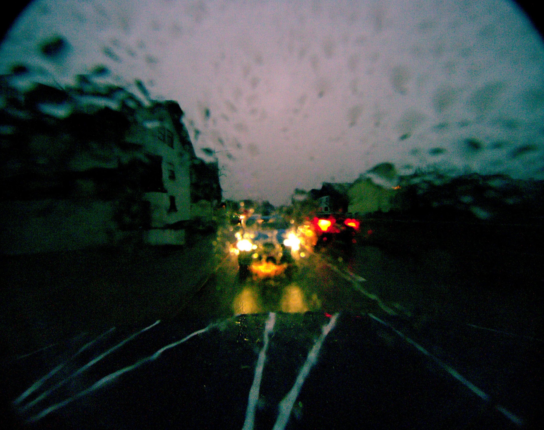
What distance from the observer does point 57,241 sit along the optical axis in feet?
25.5

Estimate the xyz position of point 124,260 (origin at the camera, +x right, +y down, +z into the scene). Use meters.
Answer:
(-5.24, 1.54, 6.75)

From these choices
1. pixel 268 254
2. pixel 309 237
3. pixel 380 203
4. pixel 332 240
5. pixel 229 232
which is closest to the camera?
pixel 268 254

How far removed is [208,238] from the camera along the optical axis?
523 inches

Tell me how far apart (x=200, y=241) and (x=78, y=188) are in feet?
19.4

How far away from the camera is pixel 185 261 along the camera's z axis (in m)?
7.06

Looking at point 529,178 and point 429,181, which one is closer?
point 429,181

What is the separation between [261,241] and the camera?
549 cm

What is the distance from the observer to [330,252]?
764 cm

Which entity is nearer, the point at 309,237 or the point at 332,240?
the point at 332,240

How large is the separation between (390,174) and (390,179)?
3.47 ft

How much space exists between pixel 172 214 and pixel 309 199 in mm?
60897

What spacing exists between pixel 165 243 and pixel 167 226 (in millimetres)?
8608

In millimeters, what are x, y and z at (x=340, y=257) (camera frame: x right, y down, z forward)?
(2528, 1527, 7189)

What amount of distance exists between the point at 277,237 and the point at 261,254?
0.94 meters

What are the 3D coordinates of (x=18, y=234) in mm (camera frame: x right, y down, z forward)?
(-10139, 680, 7608)

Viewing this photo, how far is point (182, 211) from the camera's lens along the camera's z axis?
1866 centimetres

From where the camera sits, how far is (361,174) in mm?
40761

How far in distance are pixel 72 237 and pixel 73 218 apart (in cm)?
79

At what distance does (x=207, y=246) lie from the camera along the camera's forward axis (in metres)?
10.2

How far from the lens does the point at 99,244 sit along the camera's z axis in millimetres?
7937

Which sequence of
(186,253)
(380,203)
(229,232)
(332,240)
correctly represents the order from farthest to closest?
(380,203), (229,232), (186,253), (332,240)

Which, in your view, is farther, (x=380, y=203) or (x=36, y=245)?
(x=380, y=203)
